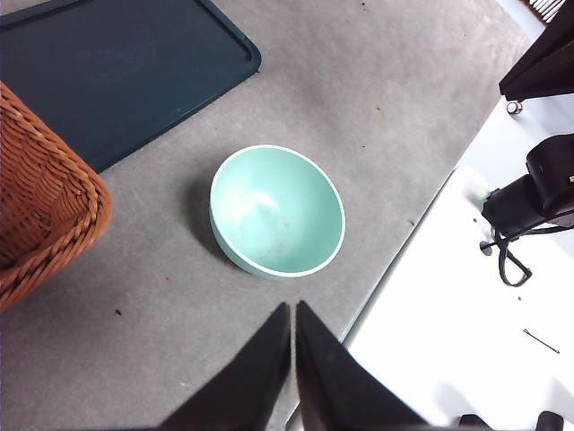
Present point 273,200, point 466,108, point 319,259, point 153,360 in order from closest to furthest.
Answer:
point 153,360 → point 319,259 → point 273,200 → point 466,108

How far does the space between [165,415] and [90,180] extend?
17.2 centimetres

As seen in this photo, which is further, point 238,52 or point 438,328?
point 238,52

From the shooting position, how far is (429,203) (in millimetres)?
499

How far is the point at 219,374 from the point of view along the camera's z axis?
0.082m

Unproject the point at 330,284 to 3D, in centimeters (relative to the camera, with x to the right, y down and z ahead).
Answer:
(3.6, 6.6, 39.4)

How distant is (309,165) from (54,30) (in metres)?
0.266

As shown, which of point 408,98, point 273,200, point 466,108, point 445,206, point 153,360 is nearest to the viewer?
point 153,360

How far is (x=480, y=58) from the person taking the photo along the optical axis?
70.0cm

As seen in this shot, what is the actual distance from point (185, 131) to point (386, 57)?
33.7cm

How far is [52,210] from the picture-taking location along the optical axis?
0.293m

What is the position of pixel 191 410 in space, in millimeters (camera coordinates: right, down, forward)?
(-18, 34, 71)

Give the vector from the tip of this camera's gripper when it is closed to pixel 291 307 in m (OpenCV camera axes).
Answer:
(-0.003, 0.052, 0.242)

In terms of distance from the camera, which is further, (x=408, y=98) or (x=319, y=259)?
(x=408, y=98)

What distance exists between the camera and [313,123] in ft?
1.547

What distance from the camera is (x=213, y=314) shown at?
0.334 meters

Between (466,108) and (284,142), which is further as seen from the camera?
(466,108)

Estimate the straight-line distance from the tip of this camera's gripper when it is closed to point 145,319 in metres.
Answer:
0.225

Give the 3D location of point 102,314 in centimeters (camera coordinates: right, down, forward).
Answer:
(-14.0, 7.2, 30.0)

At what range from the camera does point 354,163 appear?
1.553ft

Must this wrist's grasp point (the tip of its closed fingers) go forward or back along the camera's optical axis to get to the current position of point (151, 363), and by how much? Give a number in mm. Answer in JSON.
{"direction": "forward", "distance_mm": 178}

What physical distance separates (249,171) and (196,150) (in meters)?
0.062

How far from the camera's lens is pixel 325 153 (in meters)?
0.461

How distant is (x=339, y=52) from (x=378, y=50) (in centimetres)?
7.3

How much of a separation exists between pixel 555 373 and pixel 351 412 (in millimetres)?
516

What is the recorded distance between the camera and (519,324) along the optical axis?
0.476 meters

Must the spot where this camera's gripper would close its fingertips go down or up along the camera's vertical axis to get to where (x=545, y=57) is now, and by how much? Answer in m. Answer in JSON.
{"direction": "up", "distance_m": 0.128}
